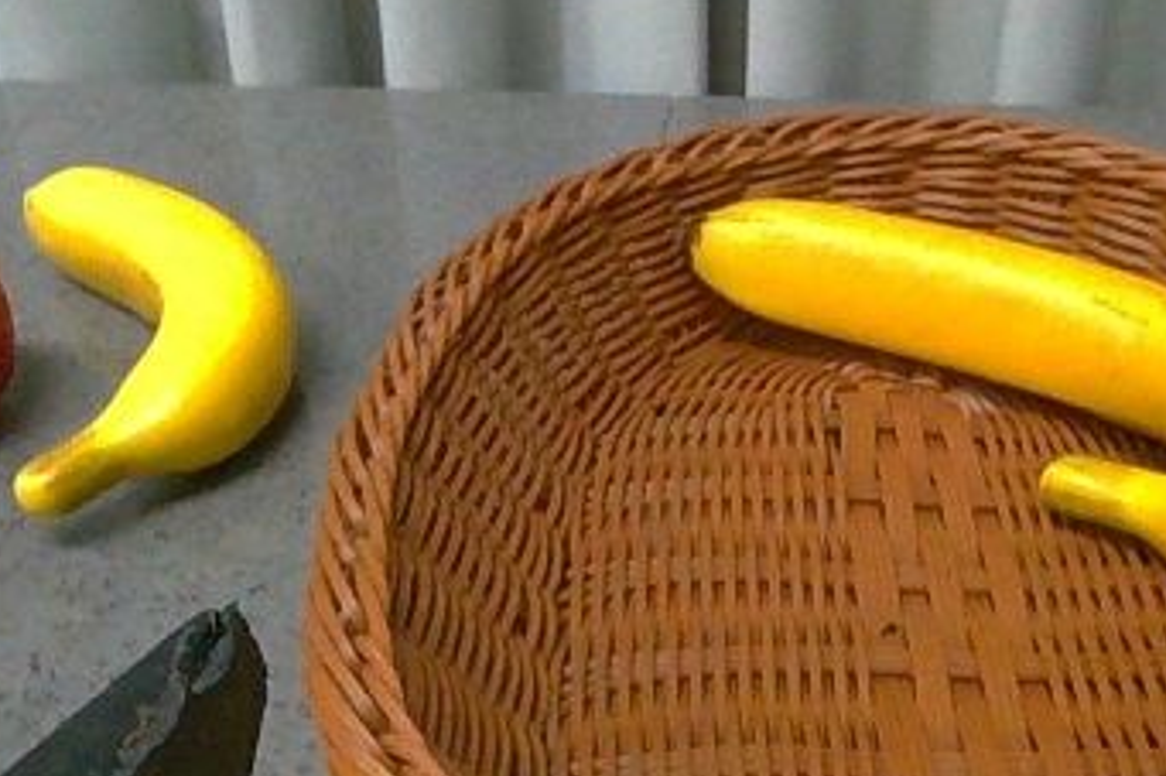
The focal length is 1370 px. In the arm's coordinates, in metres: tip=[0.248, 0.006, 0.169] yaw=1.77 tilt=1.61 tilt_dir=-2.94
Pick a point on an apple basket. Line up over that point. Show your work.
Apple basket: at (774, 757)
Going straight down, the gripper lands: below the image
Error right in the image ~ 0.013 m
Error up in the image ~ 0.130 m
Image right, in the arm's axes = (cos(yaw), sin(yaw)) = (cos(1.77), sin(1.77)) = (-0.198, 0.980)
Image up, in the arm's axes = (-sin(yaw), cos(yaw)) = (-0.980, -0.198)
Move = error right * image right + error up * image up = 0.013 * (-0.198, 0.980) + 0.130 * (-0.980, -0.198) = (-0.130, -0.013) m
Goal = tip + move = (0.248, 0.006) + (-0.130, -0.013) = (0.118, -0.007) m
Length of the move = sqrt((-0.130)**2 + (-0.013)**2) = 0.131 m
Lined up before moving (within 0.02 m)? 0.131 >= 0.02, so no
